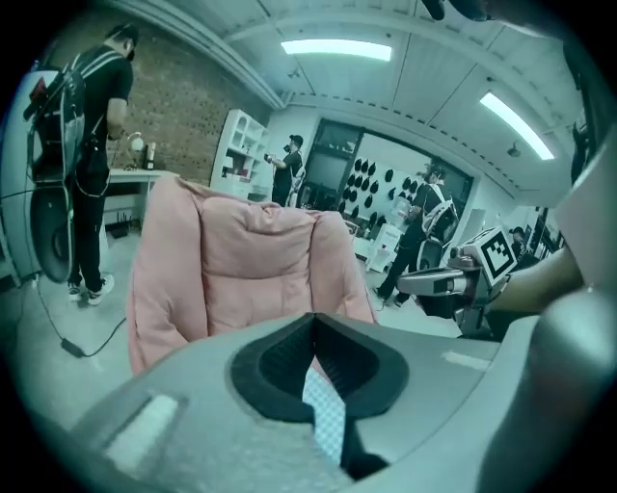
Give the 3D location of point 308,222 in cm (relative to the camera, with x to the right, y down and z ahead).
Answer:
(-1.2, -6.5, 52.3)

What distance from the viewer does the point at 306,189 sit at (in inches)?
125.18

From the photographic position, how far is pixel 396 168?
2.574 m

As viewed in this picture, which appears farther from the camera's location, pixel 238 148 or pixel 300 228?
pixel 238 148

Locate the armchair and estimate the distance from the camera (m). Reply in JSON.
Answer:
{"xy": [252, 259], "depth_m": 0.396}

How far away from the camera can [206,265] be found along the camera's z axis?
0.327 meters

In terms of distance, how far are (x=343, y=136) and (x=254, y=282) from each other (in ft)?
11.131

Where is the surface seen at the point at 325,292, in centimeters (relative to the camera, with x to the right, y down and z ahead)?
(4.9, 18.1, 49.3)

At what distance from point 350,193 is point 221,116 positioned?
282.6 cm

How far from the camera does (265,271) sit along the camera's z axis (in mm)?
435

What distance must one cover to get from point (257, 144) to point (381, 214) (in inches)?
115.14

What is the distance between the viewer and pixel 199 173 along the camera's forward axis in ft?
6.313

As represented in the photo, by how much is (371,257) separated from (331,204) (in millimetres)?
1422

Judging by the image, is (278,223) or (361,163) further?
(361,163)

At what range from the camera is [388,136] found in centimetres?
244.9

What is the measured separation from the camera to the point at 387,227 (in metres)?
2.327

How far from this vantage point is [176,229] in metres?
0.244

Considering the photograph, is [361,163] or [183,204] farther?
[361,163]
